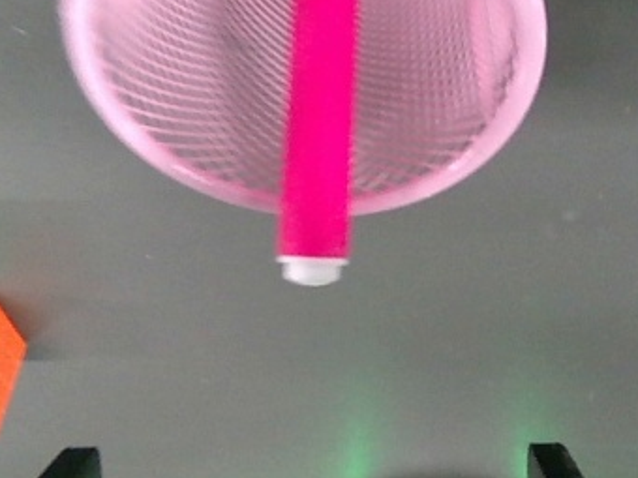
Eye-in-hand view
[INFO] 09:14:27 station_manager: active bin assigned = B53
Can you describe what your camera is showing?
A bright pink marker-like stick with a white tip lies over a light pink mesh basket on a grey surface, with part of an orange object at the left edge and two dark gripper tips at the bottom.
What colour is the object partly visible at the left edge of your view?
It is orange.
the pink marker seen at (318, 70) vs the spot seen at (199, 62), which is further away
Between the pink marker seen at (318, 70) and the spot seen at (199, 62), the more distant from the lens is the spot seen at (199, 62).
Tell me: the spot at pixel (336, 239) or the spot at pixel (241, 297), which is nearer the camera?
The nearer to the camera, of the spot at pixel (336, 239) and the spot at pixel (241, 297), is the spot at pixel (336, 239).
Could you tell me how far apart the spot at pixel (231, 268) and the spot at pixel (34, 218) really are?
distance from the spot at pixel (231, 268) to the spot at pixel (34, 218) is roughly 3.7 inches
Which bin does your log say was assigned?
B53
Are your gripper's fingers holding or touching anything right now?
No, nothing is between the dark fingertips at the bottom of the view.
